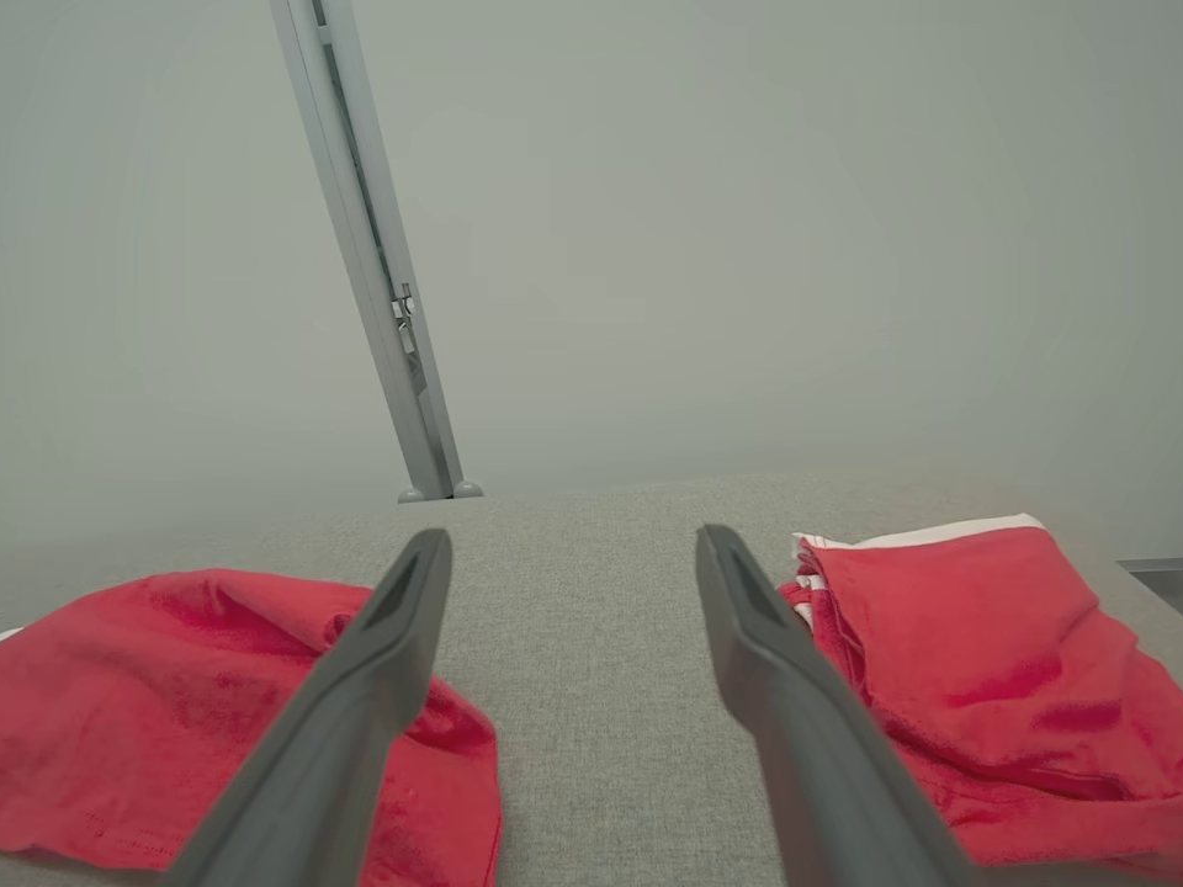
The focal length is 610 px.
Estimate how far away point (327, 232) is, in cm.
67.0
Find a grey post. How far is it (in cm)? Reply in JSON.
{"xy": [370, 248], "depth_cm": 68.1}
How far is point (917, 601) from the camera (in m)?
0.265
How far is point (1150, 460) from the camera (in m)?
0.689
